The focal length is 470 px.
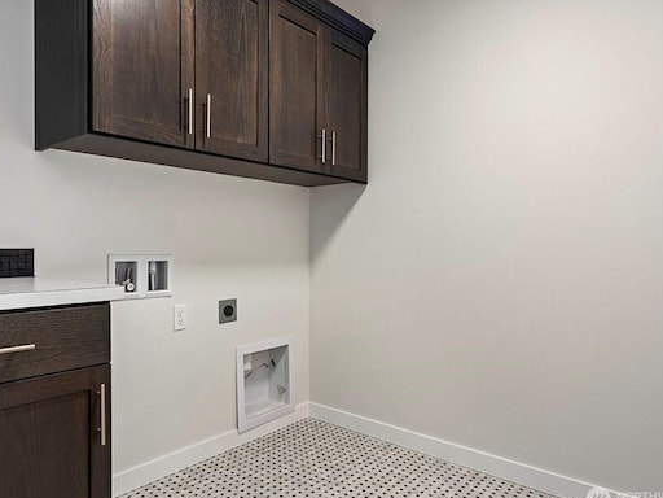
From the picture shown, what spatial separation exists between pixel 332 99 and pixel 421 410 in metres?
1.62

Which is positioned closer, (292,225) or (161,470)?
(161,470)

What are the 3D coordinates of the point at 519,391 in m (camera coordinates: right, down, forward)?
(0.82, 0.62, 2.13)

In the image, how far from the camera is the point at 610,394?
1.92 metres

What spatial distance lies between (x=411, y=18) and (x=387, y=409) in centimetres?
202

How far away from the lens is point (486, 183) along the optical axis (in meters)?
2.19

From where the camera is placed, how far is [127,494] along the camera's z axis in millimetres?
1859

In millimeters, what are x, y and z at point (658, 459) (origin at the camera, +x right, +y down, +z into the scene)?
(1202, 777, 1834)

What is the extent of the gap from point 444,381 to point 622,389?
2.38ft

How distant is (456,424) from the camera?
7.57 feet

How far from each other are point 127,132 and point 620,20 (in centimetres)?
188

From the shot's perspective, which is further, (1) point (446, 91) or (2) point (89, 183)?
(1) point (446, 91)

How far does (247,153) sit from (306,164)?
355 millimetres

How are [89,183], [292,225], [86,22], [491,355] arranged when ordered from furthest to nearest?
1. [292,225]
2. [491,355]
3. [89,183]
4. [86,22]

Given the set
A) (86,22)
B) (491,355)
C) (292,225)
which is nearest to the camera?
(86,22)

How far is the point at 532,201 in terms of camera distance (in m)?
2.08

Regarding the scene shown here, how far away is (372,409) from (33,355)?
1867mm

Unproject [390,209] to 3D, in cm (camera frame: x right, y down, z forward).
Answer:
(31, -21, 250)

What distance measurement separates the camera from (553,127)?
202 cm

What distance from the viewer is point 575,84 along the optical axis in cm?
197

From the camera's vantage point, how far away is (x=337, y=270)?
2.72 meters

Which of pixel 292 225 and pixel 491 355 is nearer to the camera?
pixel 491 355

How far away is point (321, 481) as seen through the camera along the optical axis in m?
2.02
